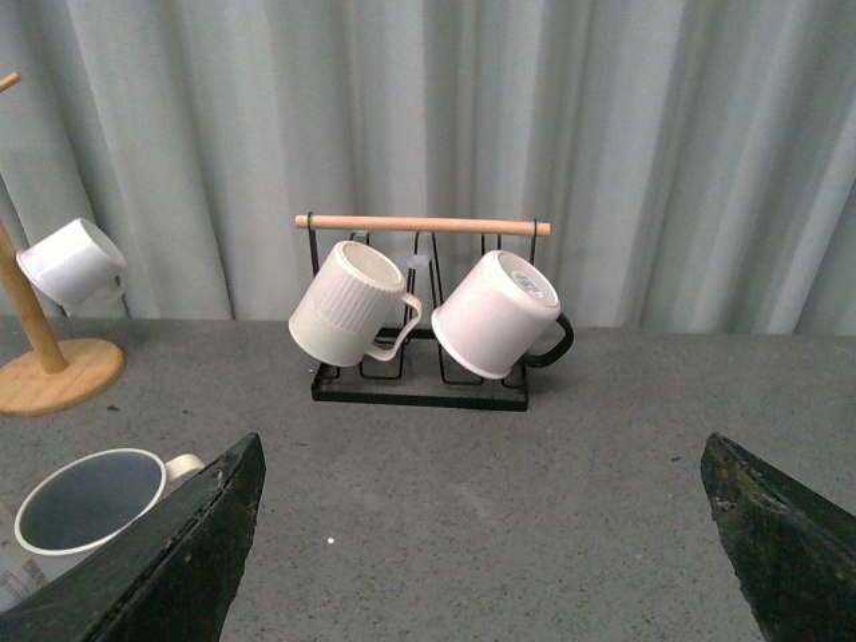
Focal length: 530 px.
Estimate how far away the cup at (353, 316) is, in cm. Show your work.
Actual size ≈ 11.6 cm
Edges: (324, 362), (391, 261)
Apparent size = √((391 − 324)² + (362 − 261)²) = 121 px
Distance from the camera = focal length × actual size ÷ apparent size = 530 × 11.6 ÷ 121 = 50.8 cm
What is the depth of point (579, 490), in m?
0.452
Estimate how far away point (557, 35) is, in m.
0.539
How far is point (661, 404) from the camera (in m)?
0.553
